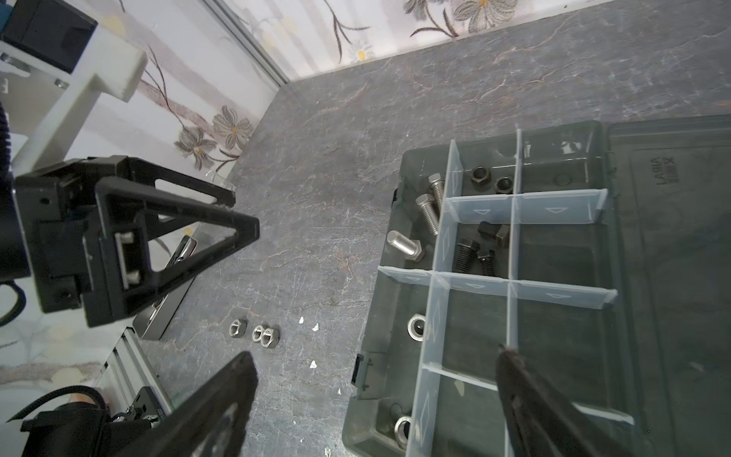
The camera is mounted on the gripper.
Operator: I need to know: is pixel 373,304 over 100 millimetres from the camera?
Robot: yes
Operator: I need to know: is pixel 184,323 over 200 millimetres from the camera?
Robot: yes
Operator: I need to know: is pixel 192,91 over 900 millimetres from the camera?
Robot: no
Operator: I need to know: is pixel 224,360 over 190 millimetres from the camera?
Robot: yes
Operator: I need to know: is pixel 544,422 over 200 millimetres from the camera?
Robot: no
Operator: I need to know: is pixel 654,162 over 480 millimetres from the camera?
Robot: no
